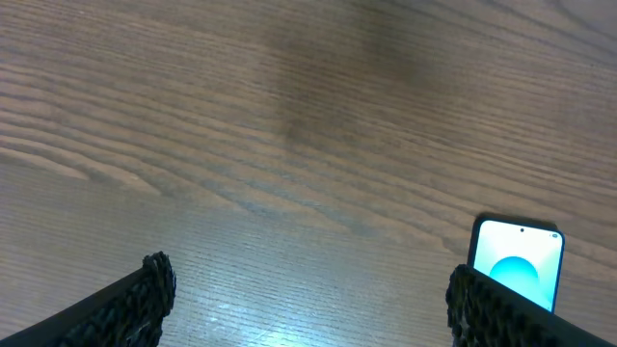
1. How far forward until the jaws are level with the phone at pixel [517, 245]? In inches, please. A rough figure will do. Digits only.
5
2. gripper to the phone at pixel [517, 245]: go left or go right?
right
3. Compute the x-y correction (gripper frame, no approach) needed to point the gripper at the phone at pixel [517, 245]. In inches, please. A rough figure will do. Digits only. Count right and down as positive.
[7, 4]
